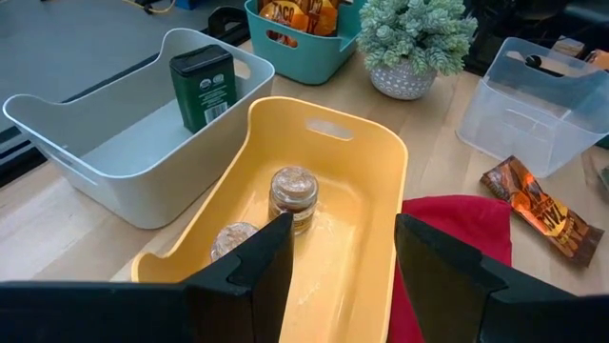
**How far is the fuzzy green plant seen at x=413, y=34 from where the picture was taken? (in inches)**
About 14.3 inches

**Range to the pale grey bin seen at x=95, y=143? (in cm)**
About 31.2 centimeters

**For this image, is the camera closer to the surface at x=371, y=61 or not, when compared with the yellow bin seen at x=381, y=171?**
No

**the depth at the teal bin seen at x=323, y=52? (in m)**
About 0.397 meters

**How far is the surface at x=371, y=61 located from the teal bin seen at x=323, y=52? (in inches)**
About 2.5 inches

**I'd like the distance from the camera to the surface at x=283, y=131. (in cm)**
About 30.1 centimeters

